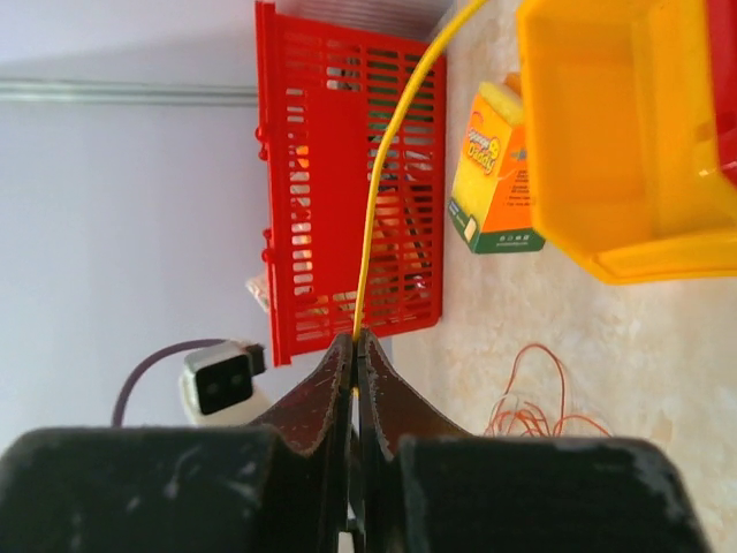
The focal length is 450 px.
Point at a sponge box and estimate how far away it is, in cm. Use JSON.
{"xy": [489, 198], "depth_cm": 35.7}
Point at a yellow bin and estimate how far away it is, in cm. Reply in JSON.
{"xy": [625, 175], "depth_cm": 28.0}
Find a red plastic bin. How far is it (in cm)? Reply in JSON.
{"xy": [331, 81], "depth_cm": 54.6}
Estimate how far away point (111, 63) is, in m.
0.764
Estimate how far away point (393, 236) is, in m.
0.604
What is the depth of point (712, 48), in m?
0.161
